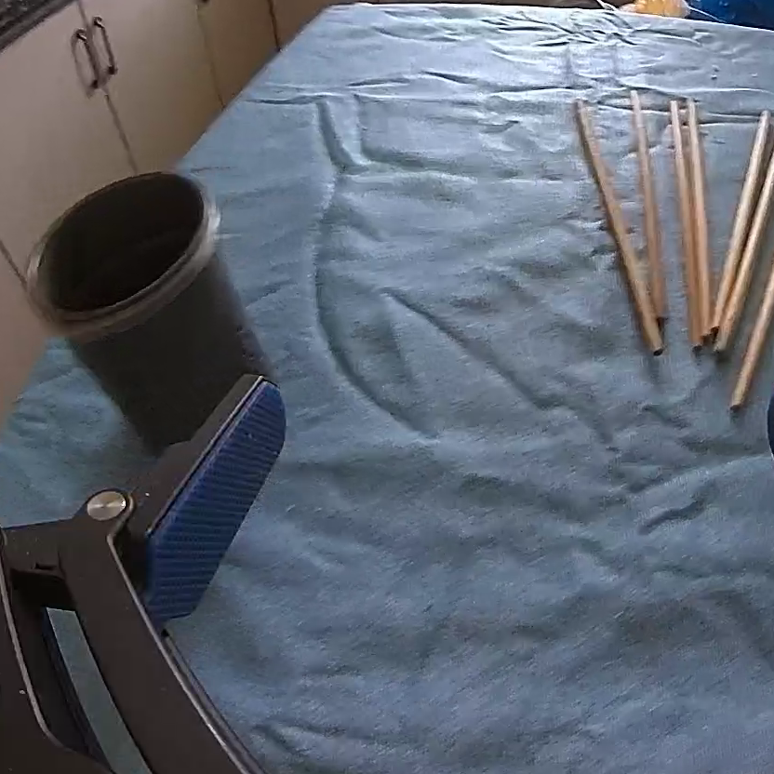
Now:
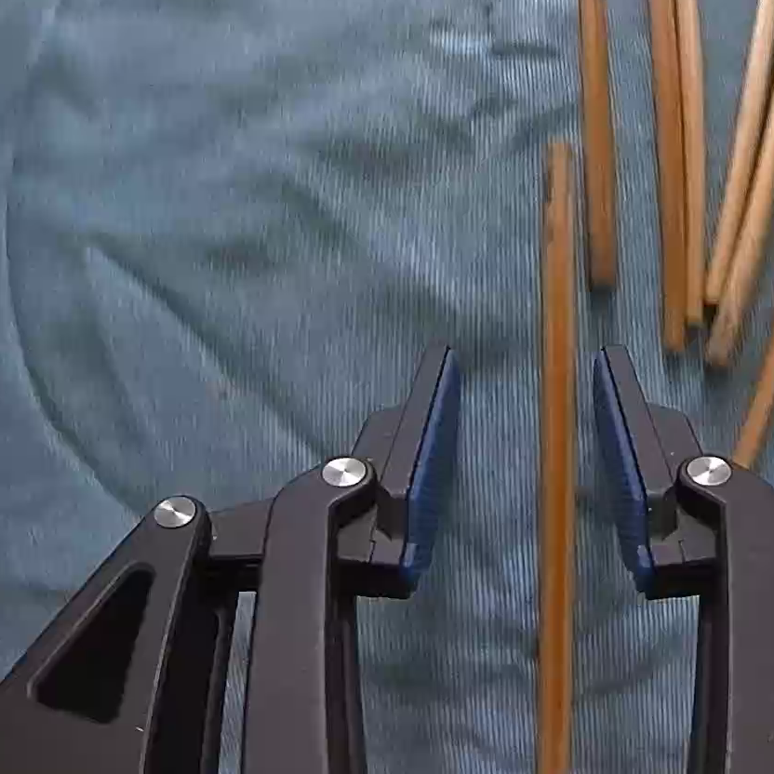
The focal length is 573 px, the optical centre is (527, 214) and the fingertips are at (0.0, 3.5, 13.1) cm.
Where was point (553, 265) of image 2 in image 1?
[638, 314]
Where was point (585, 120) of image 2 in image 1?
[649, 257]
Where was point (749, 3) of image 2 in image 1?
[736, 201]
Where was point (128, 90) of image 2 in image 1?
[400, 230]
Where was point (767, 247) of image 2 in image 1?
[745, 307]
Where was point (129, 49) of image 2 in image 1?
[396, 213]
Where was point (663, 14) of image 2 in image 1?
[687, 209]
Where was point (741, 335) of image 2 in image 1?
[732, 343]
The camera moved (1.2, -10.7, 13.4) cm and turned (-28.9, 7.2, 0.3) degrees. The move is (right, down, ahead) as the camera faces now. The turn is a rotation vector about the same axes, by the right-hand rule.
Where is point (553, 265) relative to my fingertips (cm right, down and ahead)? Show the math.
In image 1: (638, 314)
Lens distortion: small
Corrected for the turn = (638, 314) rotated by (28.9, -7.2, -0.3) degrees = (566, 17)
Disparity in y = 17 - 265 = -248 px
Pixels from centre = 17 - 214 = -197 px
Depth = (focal length * move down - pixels from centre * move ahead) / disparity = (573 * (-10.7) - (-197) * 13.4) / (-248) = (-6131.1 - (-2639.8)) / (-248) = -3491.3 / (-248) = 14.1 cm
Right of the camera = (x - centre x) * depth / focal length = (553 - 527) * 14.1 / 573 = 0.6 cm
Down from the camera = (y - centre y) * depth / focal length = (265 - 214) * 14.1 / 573 = 1.3 cm
Offset = (right, down, depth) - fingertips = (0.6, 1.3, 14.1) - (0.0, 3.5, 13.1) = (0.6, -2.2, 1.0) cm
Would the fingertips close on that exact spot? no
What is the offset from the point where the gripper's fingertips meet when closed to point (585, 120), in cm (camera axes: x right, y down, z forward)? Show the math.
In image 1: (649, 257)
Lens distortion: small
Corrected for the turn = (649, 257) rotated by (28.9, -7.2, -0.3) degrees = (581, -47)
Disparity in y = -47 - 120 = -167 px
Pixels from centre = -47 - 214 = -261 px
Depth = (focal length * move down - pixels from centre * move ahead) / disparity = (573 * (-10.7) - (-261) * 13.4) / (-167) = (-6131.1 - (-3497.4)) / (-167) = -2633.7 / (-167) = 15.8 cm
Right of the camera = (x - centre x) * depth / focal length = (585 - 527) * 15.8 / 573 = 1.6 cm
Down from the camera = (y - centre y) * depth / focal length = (120 - 214) * 15.8 / 573 = -2.6 cm
Offset = (right, down, depth) - fingertips = (1.6, -2.6, 15.8) - (0.0, 3.5, 13.1) = (1.6, -6.1, 2.7) cm
Would the fingertips close on that exact spot? no
